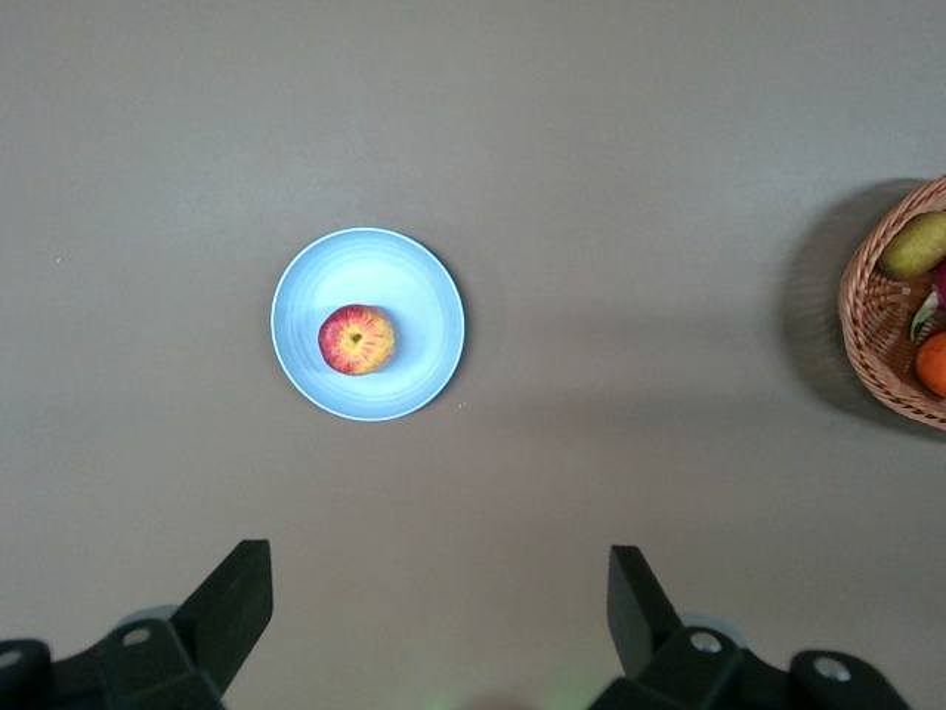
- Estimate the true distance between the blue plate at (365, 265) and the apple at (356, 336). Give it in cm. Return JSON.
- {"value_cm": 8.7}
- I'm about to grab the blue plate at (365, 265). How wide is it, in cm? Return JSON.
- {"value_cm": 19.9}
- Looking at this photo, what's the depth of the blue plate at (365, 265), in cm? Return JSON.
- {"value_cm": 59.5}
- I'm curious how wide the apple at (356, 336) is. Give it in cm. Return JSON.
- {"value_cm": 7.2}
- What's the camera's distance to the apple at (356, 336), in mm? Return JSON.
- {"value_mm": 552}
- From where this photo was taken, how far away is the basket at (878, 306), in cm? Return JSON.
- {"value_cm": 58.3}
